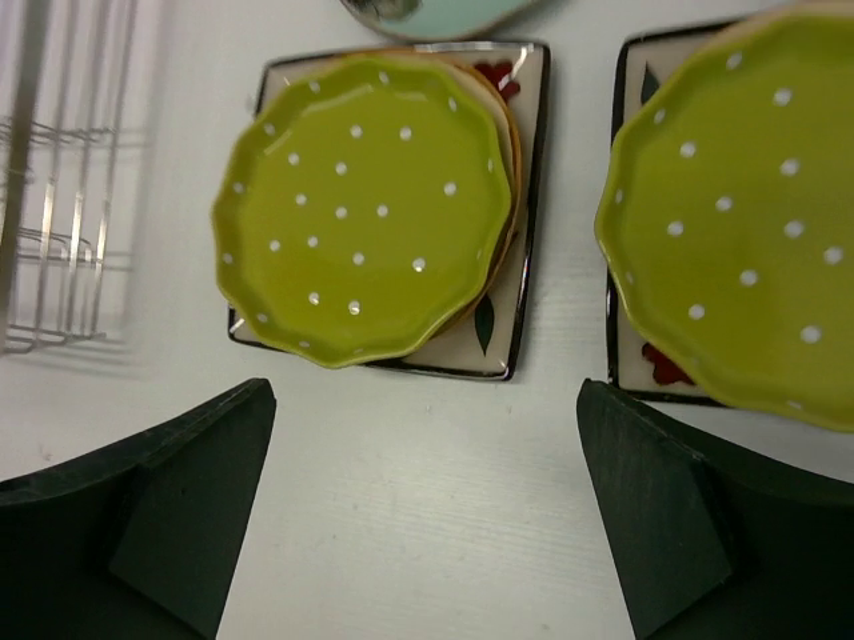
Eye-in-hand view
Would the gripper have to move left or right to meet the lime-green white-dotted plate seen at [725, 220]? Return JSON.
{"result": "right"}
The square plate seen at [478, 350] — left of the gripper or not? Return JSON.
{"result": false}
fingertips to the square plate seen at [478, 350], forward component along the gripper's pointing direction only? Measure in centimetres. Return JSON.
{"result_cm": 11.3}
